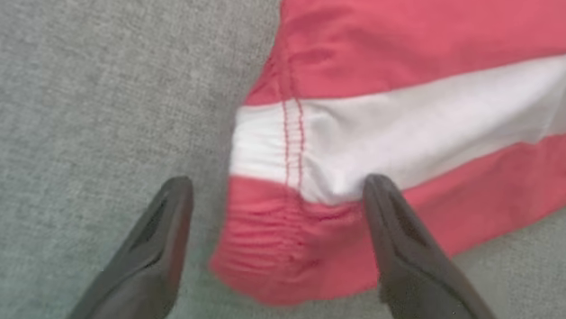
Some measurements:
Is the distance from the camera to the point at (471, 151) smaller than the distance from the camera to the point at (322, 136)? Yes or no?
no
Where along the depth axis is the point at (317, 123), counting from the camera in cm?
around 10.3 centimetres
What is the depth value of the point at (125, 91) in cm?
around 11.8 centimetres
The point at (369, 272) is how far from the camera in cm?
around 12.0 centimetres
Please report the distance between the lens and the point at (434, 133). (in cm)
around 11.5 centimetres
